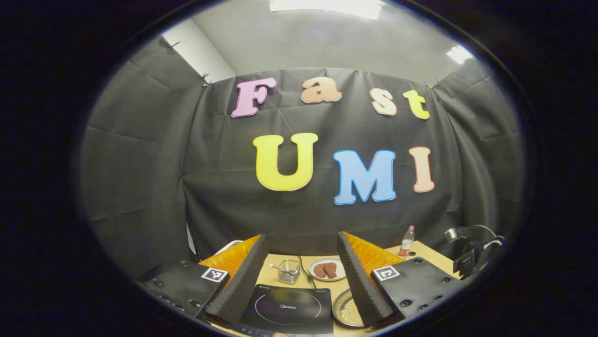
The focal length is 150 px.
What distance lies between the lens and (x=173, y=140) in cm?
70.5

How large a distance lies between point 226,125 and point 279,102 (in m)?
0.39

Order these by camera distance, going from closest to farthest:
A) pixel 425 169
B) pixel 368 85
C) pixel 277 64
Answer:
1. pixel 425 169
2. pixel 368 85
3. pixel 277 64

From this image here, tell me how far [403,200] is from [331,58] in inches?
108.66

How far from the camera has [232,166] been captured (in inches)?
32.70

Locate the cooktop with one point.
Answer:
(287, 306)

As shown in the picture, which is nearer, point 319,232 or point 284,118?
point 319,232

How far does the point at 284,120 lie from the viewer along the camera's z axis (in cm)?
85.6

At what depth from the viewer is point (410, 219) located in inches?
27.76

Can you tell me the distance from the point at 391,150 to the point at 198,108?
55.67 inches

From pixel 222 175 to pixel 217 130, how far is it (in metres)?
0.36

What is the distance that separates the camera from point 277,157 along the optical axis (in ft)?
2.71

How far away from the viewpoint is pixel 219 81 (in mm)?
916

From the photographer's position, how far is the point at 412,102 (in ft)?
2.60

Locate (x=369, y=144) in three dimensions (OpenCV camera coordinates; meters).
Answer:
(0.414, -0.171, 0.798)

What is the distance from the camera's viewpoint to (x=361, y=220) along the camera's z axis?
748 millimetres

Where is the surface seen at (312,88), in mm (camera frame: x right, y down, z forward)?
(94, -628, 869)

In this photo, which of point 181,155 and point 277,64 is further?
point 277,64
